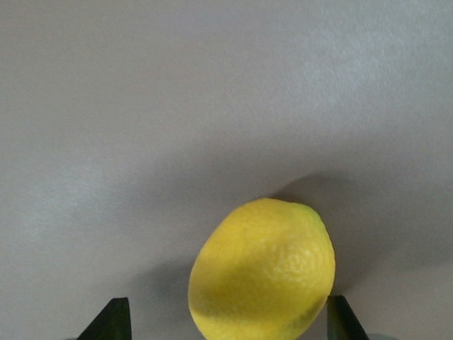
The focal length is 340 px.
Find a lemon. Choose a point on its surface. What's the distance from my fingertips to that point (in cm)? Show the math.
Where the fingertips would meet: at (229, 301), depth ≈ 16.4 cm
Lemon: at (262, 277), depth ≈ 14.0 cm
Ahead = object depth − fingertip depth = 14.0 − 16.4 = -2.4 cm
Right of the fingertips ≈ 1.5 cm
Down from the fingertips ≈ -1.9 cm
Straight-line distance = √(ahead² + right² + down²) = √((-2.4)² + 1.5² + (-1.9)²) = 3.4 cm
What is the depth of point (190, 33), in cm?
18.2
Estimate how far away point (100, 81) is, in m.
0.197
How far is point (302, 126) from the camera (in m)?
0.180
